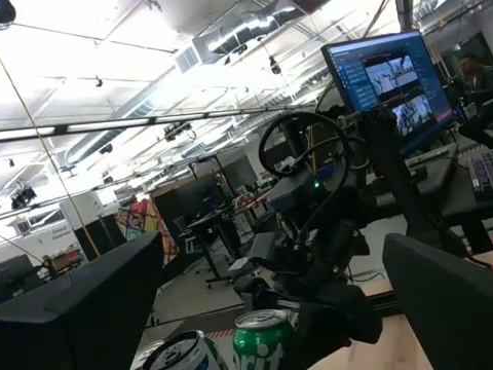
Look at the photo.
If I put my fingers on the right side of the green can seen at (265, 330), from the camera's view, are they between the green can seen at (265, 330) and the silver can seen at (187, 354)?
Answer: no
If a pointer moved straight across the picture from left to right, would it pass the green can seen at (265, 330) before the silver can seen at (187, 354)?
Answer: no
